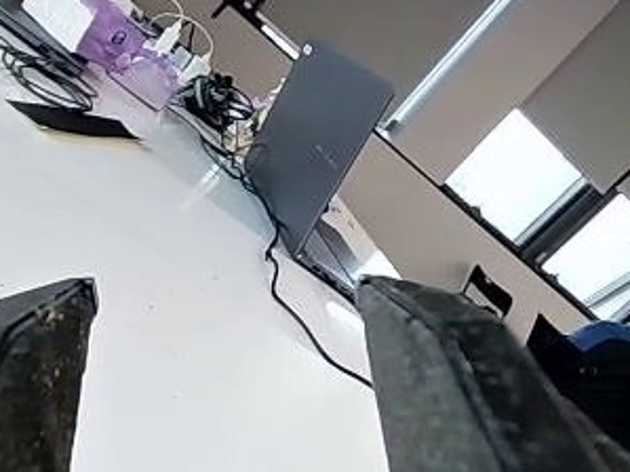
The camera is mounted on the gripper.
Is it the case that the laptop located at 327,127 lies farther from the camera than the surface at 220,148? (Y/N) N
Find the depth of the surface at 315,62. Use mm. 936 millimetres
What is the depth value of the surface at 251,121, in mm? 1193 millimetres
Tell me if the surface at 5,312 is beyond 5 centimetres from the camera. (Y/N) Y
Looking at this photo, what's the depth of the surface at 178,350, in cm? 38.9 centimetres
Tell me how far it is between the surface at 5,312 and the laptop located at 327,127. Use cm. 78.2 centimetres
